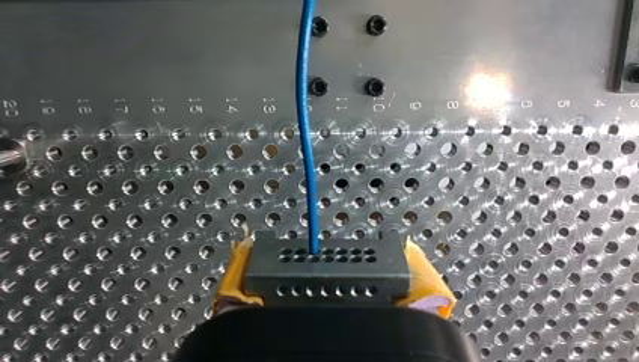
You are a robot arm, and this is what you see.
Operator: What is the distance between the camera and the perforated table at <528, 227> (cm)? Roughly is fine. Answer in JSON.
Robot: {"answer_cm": 27}
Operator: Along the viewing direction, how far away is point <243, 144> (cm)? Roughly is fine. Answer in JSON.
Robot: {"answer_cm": 25}
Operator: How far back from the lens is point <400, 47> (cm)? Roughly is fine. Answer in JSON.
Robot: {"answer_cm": 24}
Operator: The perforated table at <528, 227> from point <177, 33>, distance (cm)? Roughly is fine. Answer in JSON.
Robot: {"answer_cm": 22}
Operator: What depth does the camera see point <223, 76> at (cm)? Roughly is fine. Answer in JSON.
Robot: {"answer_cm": 24}
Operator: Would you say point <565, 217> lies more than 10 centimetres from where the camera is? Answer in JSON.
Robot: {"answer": true}
